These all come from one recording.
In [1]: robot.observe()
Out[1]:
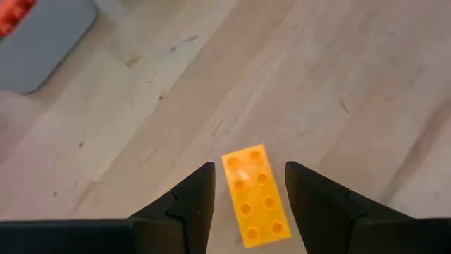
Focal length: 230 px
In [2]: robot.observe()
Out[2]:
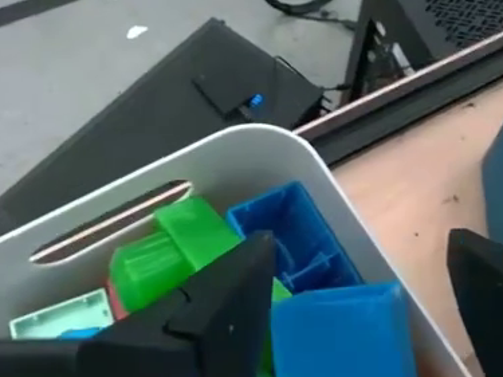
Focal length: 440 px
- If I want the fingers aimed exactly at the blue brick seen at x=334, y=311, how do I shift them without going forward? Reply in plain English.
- You'd go 0.6cm left and 1.7cm down.
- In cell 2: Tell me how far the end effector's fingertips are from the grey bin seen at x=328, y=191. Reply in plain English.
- About 4.1cm.
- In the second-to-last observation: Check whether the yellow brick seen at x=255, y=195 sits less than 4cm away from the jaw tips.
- No.
